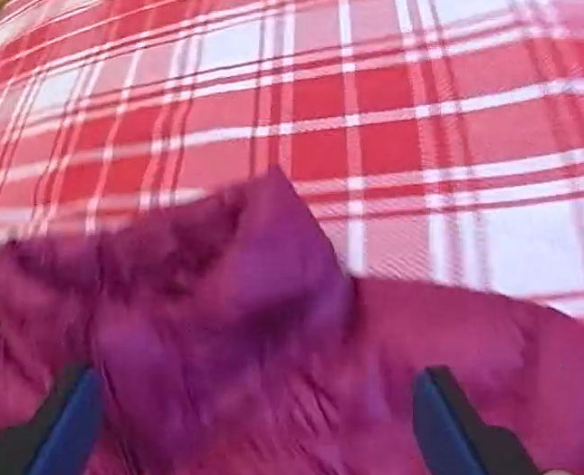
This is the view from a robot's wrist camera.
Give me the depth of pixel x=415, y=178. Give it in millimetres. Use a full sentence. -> The distance between the lens and pixel x=415, y=178 is 264 mm.
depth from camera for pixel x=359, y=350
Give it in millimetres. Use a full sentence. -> The camera sees pixel x=359, y=350 at a depth of 214 mm.
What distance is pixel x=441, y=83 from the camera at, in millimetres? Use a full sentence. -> Pixel x=441, y=83 has a depth from the camera of 286 mm.
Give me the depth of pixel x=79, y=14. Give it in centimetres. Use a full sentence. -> Pixel x=79, y=14 appears at a camera distance of 49.1 cm.
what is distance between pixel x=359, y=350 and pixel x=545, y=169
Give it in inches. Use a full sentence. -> The distance separating pixel x=359, y=350 and pixel x=545, y=169 is roughly 4.8 in.
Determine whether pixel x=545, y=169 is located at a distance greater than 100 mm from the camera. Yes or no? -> yes
